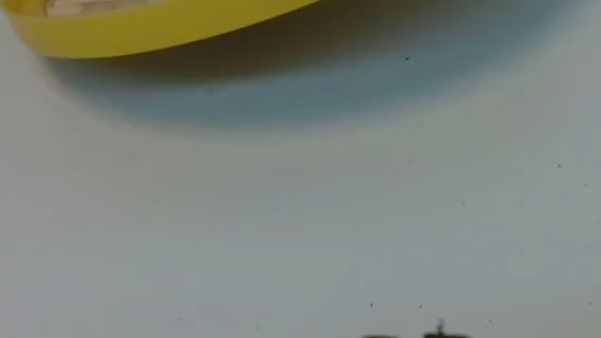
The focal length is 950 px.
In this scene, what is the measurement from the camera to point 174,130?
0.387 metres

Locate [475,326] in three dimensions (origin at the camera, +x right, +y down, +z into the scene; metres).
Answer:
(0.053, 0.048, 0.286)

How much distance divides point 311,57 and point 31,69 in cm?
12.7

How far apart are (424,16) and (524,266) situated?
15.4cm

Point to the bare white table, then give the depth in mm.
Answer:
(136, 284), 326 mm

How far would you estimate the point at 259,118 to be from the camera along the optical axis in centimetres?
38.2

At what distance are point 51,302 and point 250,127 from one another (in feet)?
0.334

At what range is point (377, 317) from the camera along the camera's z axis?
0.296 meters

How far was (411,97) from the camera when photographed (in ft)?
1.231

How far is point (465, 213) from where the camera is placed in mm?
323

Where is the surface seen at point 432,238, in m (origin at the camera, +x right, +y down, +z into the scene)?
(0.044, 0.023, 0.317)

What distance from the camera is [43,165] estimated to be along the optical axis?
384 mm

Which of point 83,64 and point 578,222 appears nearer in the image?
point 578,222

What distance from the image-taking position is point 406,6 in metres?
0.426

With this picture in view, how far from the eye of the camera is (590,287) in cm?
28.9

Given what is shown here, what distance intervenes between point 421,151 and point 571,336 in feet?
0.326

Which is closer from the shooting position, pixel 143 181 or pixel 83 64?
pixel 143 181

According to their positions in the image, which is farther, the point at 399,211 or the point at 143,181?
the point at 143,181
